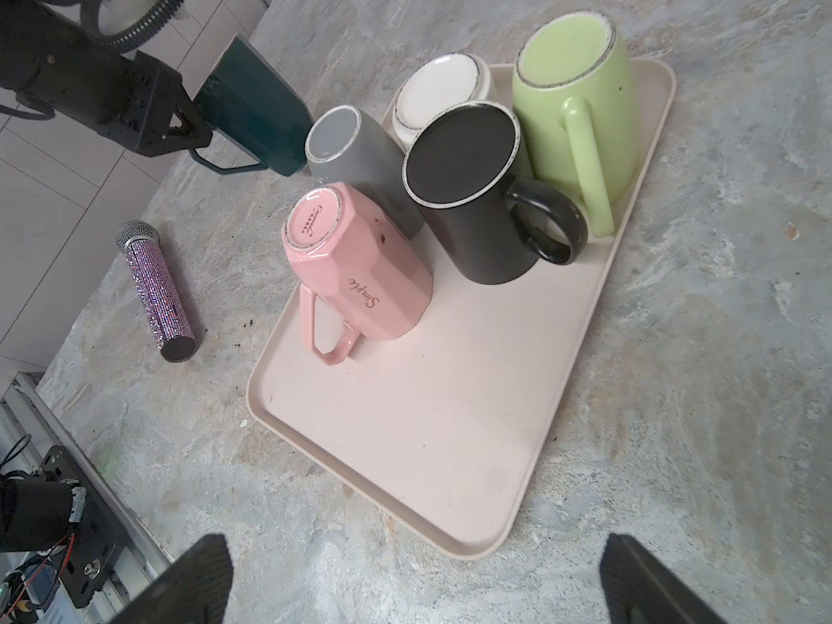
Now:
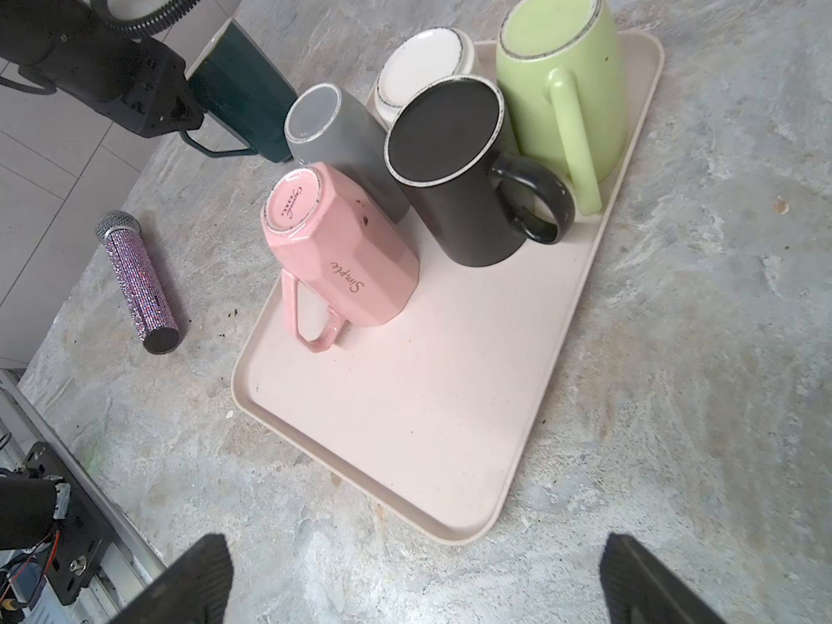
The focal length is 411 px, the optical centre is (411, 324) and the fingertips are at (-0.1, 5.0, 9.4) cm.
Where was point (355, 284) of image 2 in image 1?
[371, 300]
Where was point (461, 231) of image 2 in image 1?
[475, 250]
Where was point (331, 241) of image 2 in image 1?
[349, 259]
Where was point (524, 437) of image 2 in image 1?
[536, 453]
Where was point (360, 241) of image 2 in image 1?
[377, 259]
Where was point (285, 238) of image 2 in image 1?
[305, 255]
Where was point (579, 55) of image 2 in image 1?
[593, 85]
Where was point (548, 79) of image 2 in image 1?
[563, 107]
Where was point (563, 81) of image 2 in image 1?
[578, 110]
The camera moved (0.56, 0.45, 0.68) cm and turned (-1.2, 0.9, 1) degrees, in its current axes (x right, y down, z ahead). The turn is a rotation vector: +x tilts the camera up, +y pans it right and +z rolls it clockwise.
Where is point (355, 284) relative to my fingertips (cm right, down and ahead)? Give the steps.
In image 1: (371, 300)
Lens distortion: small
Corrected for the turn = (371, 300) rotated by (1.2, -0.9, -1) degrees = (364, 292)
Disparity in x = 364 - 355 = 9 px, too small to triangulate
Depth by eye ~ 29.6 cm
Right of the camera ~ -4.1 cm
Down from the camera ~ -2.7 cm
Offset = (right, down, depth) - fingertips = (-4.1, -2.7, 29.6) - (-0.1, 5.0, 9.4) = (-4.0, -7.7, 20.2) cm
Between the fingers? no
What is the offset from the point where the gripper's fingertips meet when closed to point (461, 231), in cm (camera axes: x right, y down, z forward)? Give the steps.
In image 1: (475, 250)
Lens distortion: small
Corrected for the turn = (475, 250) rotated by (1.2, -0.9, -1) degrees = (467, 240)
Disparity in y = 240 - 231 = 9 px, too small to triangulate
Depth by eye ~ 28.3 cm
Right of the camera ~ 3.4 cm
Down from the camera ~ -6.0 cm
Offset = (right, down, depth) - fingertips = (3.4, -6.0, 28.3) - (-0.1, 5.0, 9.4) = (3.5, -11.0, 18.9) cm
Between the fingers? no
